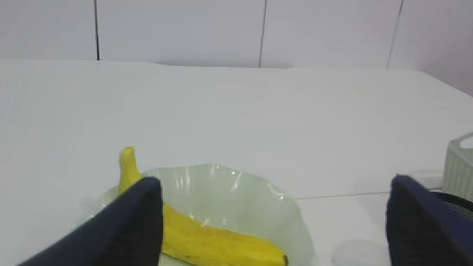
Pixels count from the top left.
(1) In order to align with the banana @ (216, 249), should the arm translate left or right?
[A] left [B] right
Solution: A
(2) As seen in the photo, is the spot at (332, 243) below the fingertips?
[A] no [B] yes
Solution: B
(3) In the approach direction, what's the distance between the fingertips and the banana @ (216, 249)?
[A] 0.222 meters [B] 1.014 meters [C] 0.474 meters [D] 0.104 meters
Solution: A
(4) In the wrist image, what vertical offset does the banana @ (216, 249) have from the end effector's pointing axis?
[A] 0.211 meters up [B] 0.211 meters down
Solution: B
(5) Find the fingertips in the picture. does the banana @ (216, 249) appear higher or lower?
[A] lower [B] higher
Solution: A
